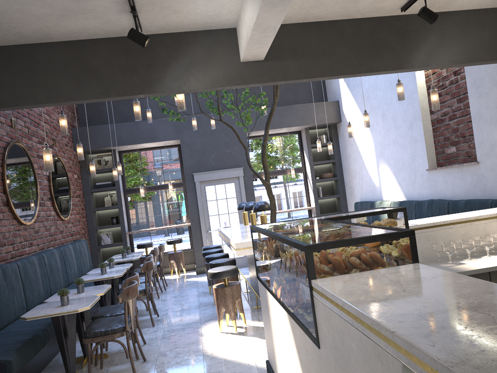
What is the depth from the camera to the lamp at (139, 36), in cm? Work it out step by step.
Edge pixels: (128, 31), (148, 42)
True size across the view ≈ 16.6 cm
Apparent size = √((148 - 128)² + (42 - 31)²) = 23 px
Focal length ≈ 430 px
Depth = focal length · true size / apparent size = 430 · 16.6 / 23 = 310.3 cm
